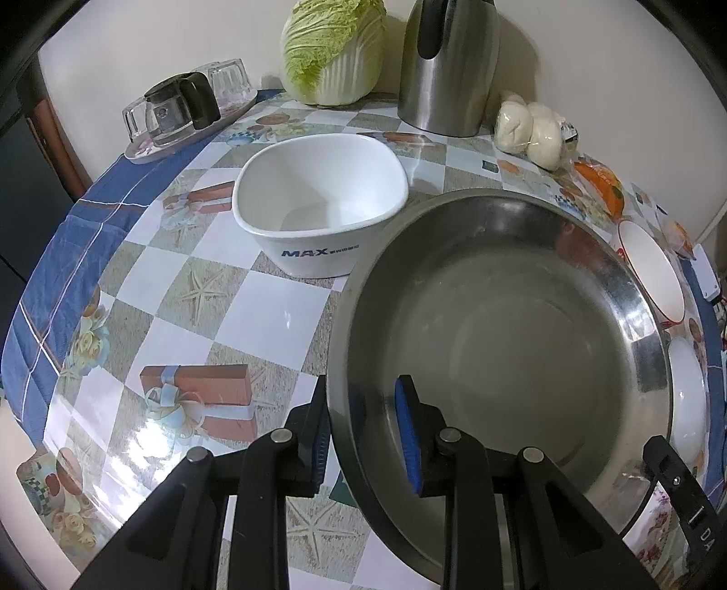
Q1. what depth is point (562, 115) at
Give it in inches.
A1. 11.8 inches.

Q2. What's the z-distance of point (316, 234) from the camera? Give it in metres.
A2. 0.135 metres.

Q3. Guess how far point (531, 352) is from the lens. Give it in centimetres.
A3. 14.7 centimetres.

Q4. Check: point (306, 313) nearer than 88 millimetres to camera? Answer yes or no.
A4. No.

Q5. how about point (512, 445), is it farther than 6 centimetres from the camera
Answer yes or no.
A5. Yes.

